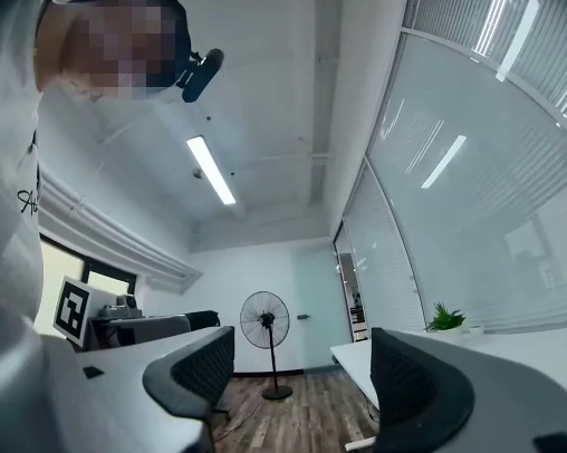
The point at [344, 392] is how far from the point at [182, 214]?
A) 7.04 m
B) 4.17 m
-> B) 4.17 m
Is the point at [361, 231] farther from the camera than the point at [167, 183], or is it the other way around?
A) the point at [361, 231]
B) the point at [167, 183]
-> B) the point at [167, 183]
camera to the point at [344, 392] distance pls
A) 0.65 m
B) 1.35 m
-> B) 1.35 m
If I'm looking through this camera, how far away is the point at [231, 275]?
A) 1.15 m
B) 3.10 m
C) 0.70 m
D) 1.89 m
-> B) 3.10 m
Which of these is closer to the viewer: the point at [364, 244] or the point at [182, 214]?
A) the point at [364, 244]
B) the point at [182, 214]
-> A) the point at [364, 244]
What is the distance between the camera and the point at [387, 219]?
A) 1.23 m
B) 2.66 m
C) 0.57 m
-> A) 1.23 m
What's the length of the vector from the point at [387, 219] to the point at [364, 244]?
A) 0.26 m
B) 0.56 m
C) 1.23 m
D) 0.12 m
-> B) 0.56 m
